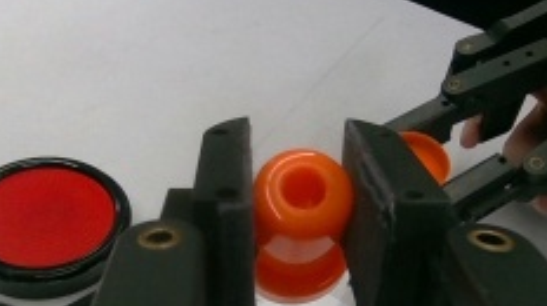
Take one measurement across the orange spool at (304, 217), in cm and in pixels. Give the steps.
Physical span ≈ 3.0 cm
Edge pixels: (304, 151), (304, 300)
Apparent span = 300 − 151 = 149 px
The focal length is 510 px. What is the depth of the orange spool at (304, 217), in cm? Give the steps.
Distance = focal length × physical span ÷ apparent span = 510 × 3.0 ÷ 149 = 10.3 cm
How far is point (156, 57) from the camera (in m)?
0.33
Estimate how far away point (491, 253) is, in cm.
7.3
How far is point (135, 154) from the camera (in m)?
0.26
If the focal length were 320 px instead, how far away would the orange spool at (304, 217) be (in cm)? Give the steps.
Distance = focal length × physical span ÷ apparent span = 320 × 3.0 ÷ 149 = 6.4 cm
